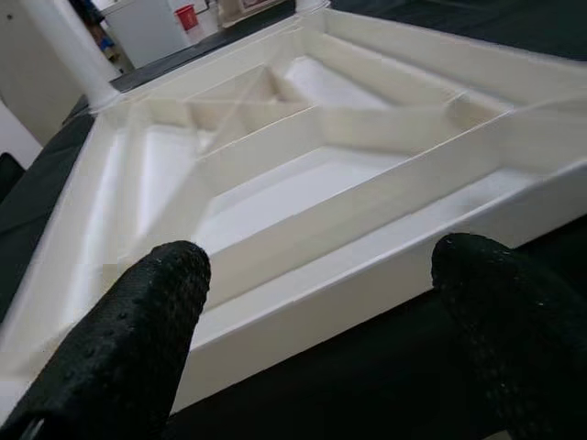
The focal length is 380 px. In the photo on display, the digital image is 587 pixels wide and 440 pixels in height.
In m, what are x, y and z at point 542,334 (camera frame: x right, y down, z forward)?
(0.041, 0.019, 0.062)

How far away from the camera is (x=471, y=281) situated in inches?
3.24

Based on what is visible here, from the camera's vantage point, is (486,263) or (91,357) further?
(486,263)

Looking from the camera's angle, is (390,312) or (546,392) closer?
(546,392)

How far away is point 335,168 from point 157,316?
154 millimetres

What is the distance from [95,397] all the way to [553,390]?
2.87 inches

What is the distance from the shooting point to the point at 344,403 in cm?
13.6

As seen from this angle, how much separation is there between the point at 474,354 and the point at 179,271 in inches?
2.69

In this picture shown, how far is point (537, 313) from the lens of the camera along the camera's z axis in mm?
63

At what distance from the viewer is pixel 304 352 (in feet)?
0.480

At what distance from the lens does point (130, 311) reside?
67 millimetres

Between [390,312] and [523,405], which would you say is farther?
[390,312]

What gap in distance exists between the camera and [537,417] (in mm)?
65

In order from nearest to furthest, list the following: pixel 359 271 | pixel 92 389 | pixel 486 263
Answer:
pixel 92 389
pixel 486 263
pixel 359 271

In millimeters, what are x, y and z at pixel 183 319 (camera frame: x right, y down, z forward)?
(-24, 22, 81)

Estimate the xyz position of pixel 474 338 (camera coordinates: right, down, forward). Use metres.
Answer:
(0.039, 0.026, 0.081)

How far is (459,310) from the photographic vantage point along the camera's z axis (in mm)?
88

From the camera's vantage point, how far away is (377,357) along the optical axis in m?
0.140

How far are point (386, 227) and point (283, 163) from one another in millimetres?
92

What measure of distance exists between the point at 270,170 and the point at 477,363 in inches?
6.72

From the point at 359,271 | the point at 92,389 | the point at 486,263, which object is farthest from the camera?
the point at 359,271

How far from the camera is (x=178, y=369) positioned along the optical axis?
7.7cm
